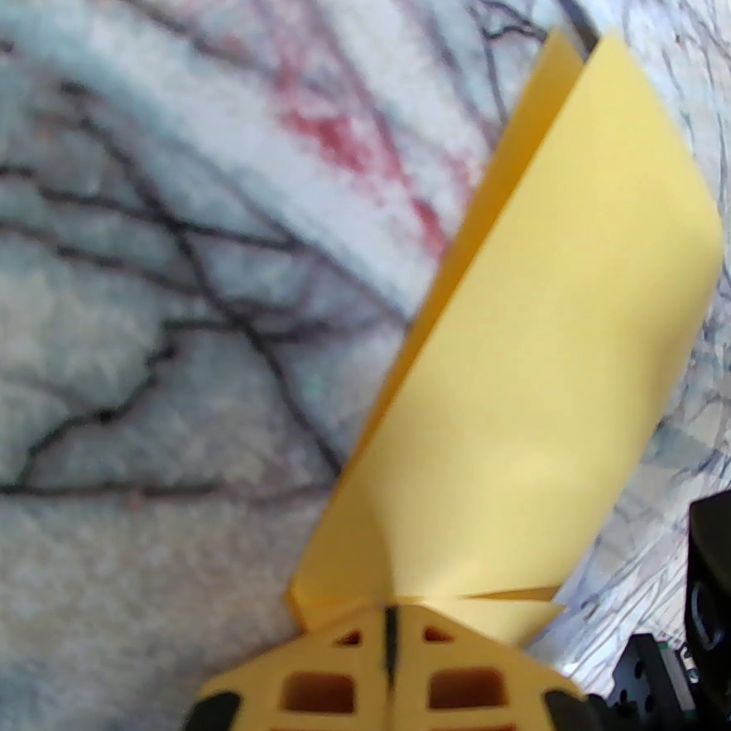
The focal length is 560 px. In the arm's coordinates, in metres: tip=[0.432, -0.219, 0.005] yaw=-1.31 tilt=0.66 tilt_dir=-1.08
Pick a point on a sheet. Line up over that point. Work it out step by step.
Sheet: pixel (555, 320)
Where the gripper would land: (358, 609)
Error right in the picture ~ 0.040 m
Error up in the picture ~ 0.047 m
Picture right, in the arm's axes = (cos(yaw), sin(yaw)) = (cos(-1.31), sin(-1.31)) = (0.258, -0.966)
Picture up, in the arm's axes = (-sin(yaw), cos(yaw)) = (0.966, 0.258)
Move = error right * picture right + error up * picture up = 0.040 * (0.258, -0.966) + 0.047 * (0.966, 0.258) = (0.056, -0.027) m
Goal = tip + move = (0.432, -0.219) + (0.056, -0.027) = (0.488, -0.246) m
Distance to move = sqrt(0.056**2 + (-0.027)**2) = 0.062 m
Lined up before moving (within 0.02 m)? 0.062 >= 0.02, so no
